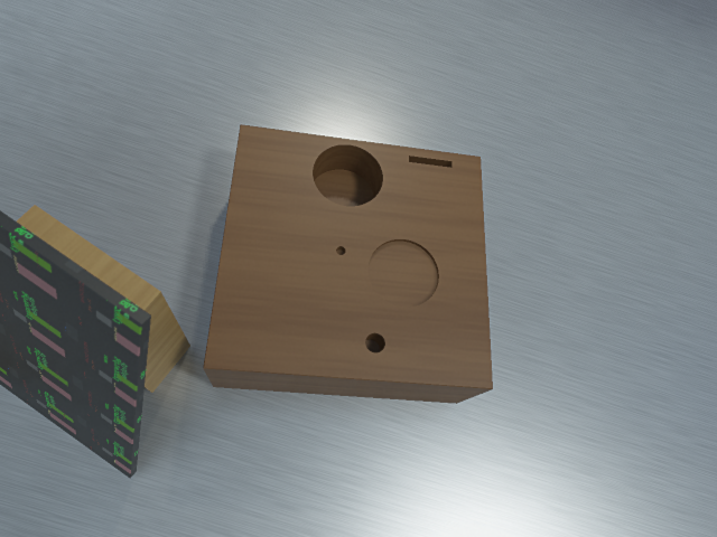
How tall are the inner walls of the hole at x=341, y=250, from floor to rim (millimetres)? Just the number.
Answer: 6
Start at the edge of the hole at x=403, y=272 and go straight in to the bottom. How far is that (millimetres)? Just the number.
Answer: 3
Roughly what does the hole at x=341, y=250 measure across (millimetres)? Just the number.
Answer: 6
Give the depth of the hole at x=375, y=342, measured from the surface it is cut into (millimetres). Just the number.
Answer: 17
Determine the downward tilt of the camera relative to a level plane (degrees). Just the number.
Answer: 66
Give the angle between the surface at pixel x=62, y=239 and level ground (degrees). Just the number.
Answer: 0
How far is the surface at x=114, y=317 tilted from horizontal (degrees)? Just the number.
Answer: 70
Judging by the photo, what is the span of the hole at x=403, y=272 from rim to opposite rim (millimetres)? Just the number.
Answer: 48
